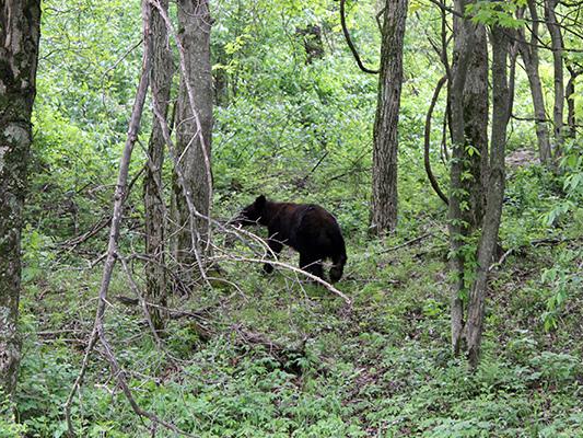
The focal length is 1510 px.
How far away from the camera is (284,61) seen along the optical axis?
4322cm

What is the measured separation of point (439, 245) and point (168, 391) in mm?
11183

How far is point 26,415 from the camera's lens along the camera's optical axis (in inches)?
502

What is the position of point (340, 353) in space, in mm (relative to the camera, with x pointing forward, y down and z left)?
(18434, 1637, -601)

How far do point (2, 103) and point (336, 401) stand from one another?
16.9 ft

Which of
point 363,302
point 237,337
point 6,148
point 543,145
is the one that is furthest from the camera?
point 543,145

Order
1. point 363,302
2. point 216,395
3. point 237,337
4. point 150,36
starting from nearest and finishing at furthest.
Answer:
point 150,36 < point 216,395 < point 237,337 < point 363,302

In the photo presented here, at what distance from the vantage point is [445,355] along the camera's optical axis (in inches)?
663

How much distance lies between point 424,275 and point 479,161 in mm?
3314

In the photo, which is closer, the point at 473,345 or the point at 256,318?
the point at 473,345

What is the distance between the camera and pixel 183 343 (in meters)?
17.8

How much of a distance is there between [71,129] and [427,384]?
16.8 metres

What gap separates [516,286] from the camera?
68.0 ft

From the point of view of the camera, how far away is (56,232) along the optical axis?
28.1 m

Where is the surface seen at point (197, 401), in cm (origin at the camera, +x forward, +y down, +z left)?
(1418, 171, 88)

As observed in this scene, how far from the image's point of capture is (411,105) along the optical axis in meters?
43.7

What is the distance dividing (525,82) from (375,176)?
2435 cm

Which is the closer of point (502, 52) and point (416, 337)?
point (502, 52)

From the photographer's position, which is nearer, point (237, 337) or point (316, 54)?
point (237, 337)

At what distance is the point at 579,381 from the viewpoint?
15386 mm

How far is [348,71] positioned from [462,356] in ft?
99.5

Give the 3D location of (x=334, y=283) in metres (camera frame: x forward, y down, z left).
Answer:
(23.42, 0.99, -0.66)

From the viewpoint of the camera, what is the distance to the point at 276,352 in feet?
57.9
